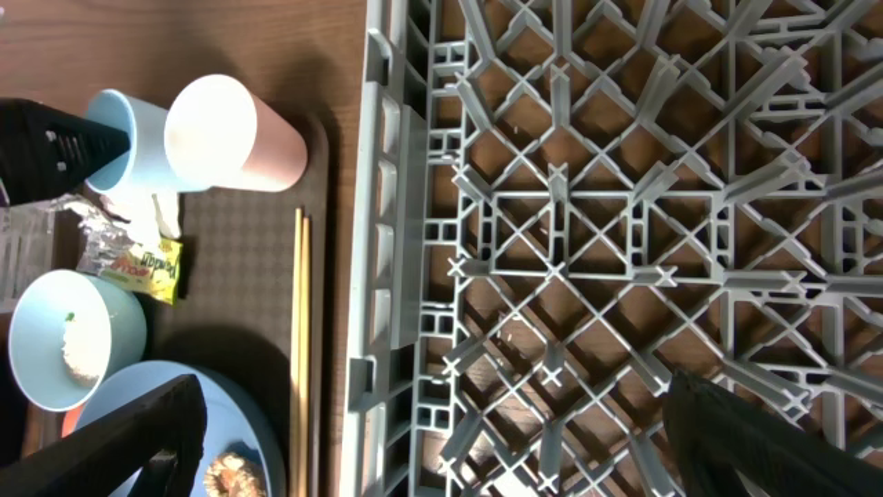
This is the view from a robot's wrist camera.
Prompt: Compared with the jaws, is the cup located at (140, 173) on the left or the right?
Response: left

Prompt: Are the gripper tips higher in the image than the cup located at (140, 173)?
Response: No.

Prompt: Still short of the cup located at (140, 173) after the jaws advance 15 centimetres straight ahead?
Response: Yes.

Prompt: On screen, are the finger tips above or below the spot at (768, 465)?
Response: Above.

